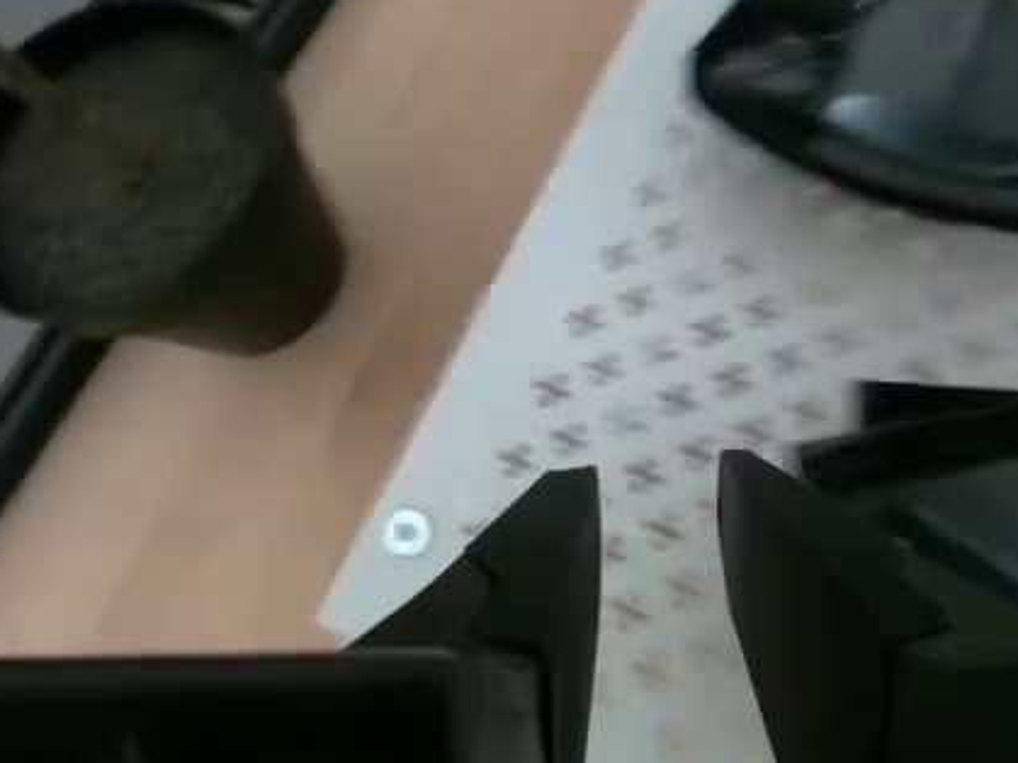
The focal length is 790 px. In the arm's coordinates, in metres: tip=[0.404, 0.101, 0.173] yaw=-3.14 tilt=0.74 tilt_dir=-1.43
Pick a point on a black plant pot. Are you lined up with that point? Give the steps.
Black plant pot: at (241, 297)
Going straight down, the gripper lands at: (657, 523)
Offset right in the image ≈ -0.140 m
Offset up in the image ≈ 0.089 m
Image right, in the arm's axes = (cos(yaw), sin(yaw)) = (cos(-3.14), sin(-3.14)) = (-1.000, -0.002)
Image up, in the arm's axes = (-sin(yaw), cos(yaw)) = (0.002, -1.000)
Move = offset right × image right + offset up × image up = -0.140 × (-1.000, -0.002) + 0.089 × (0.002, -1.000) = (0.140, -0.089) m
New position = tip + move = (0.404, 0.101) + (0.140, -0.089) = (0.544, 0.012) m
Distance to move = √(0.140² + (-0.089)²) = 0.166 m
Lined up (within 0.02 m)? 0.166 ≥ 0.02, so no
